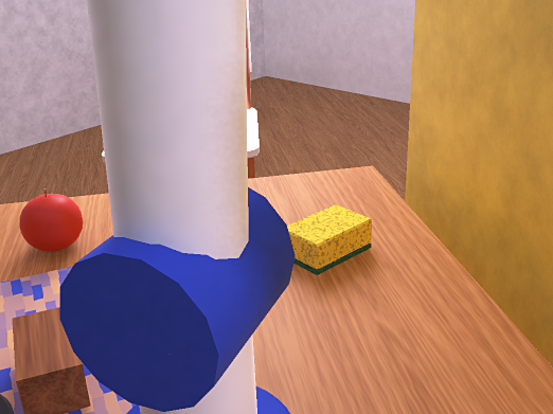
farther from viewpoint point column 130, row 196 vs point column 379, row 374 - point column 379, row 374
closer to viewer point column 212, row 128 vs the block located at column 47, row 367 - point column 212, row 128
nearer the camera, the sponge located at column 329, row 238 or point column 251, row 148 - the sponge located at column 329, row 238
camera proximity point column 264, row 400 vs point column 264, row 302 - point column 264, row 302
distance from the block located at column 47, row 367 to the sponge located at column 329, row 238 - 314 millimeters
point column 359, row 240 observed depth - 733 millimeters
